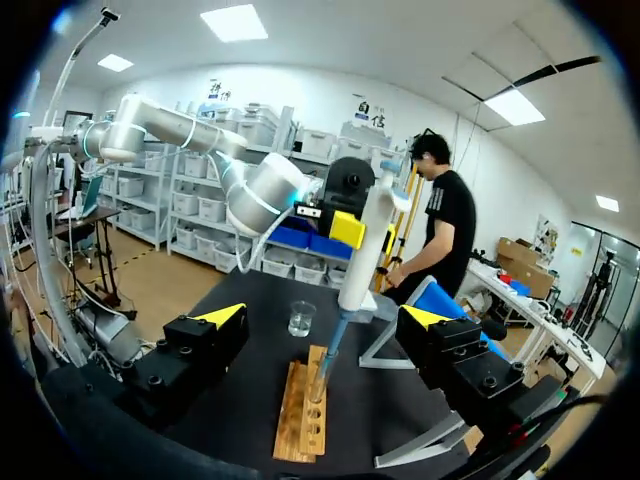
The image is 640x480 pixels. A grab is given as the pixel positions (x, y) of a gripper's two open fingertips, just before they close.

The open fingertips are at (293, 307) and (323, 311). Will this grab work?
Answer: No

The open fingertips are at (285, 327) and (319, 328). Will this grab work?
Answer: No

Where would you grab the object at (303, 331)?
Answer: [[286, 312], [317, 320]]

